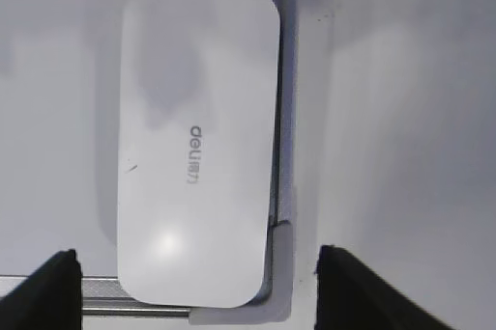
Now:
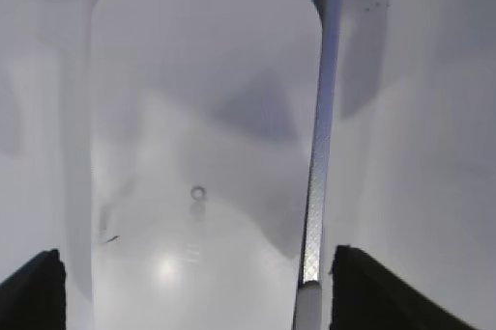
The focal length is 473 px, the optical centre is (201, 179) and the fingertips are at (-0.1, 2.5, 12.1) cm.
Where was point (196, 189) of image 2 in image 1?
[194, 128]
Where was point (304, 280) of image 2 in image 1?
[278, 219]
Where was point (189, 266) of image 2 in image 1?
[189, 189]
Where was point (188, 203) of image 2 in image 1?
[188, 138]
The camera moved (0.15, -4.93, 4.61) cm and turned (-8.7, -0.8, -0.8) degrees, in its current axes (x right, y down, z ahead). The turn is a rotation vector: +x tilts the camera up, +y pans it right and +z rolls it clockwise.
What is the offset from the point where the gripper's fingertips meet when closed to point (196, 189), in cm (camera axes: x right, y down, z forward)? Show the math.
Match in image 1: (194, 128)
Lens distortion: small
Without the rotation = (194, 128) rotated by (8.7, 0.8, 0.8) degrees = (202, 54)
Parallax in y = 54 - 189 = -135 px
Pixels from centre = 54 - 179 = -125 px
Depth = (focal length * move down - pixels from centre * move ahead) / parallax = (473 * (-4.93) - (-125) * 4.61) / (-135) = (-2331.89 - (-576.25)) / (-135) = -1755.64 / (-135) = 13.0 cm
Right of the camera = (x - centre x) * depth / focal length = (196 - 201) * 13.0 / 473 = -0.1 cm
Down from the camera = (y - centre y) * depth / focal length = (189 - 179) * 13.0 / 473 = 0.3 cm
From the fingertips = (right, down, depth) - fingertips = (-0.1, 0.3, 13.0) - (-0.1, 2.5, 12.1) = (0.0, -2.2, 0.9) cm
Between the fingers? no
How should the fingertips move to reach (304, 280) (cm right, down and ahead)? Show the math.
Match in image 1: (278, 219)
Lens distortion: small
Without the rotation = (278, 219) rotated by (8.7, 0.8, 0.8) degrees = (285, 148)
Parallax in y = 148 - 280 = -132 px
Pixels from centre = 148 - 179 = -31 px
Depth = (focal length * move down - pixels from centre * move ahead) / parallax = (473 * (-4.93) - (-31) * 4.61) / (-132) = (-2331.89 - (-142.91)) / (-132) = -2188.98 / (-132) = 16.6 cm
Right of the camera = (x - centre x) * depth / focal length = (304 - 201) * 16.6 / 473 = 3.6 cm
Down from the camera = (y - centre y) * depth / focal length = (280 - 179) * 16.6 / 473 = 3.5 cm
From the fingertips = (right, down, depth) - fingertips = (3.6, 3.5, 16.6) - (-0.1, 2.5, 12.1) = (3.7, 1.0, 4.5) cm
Between the fingers? no
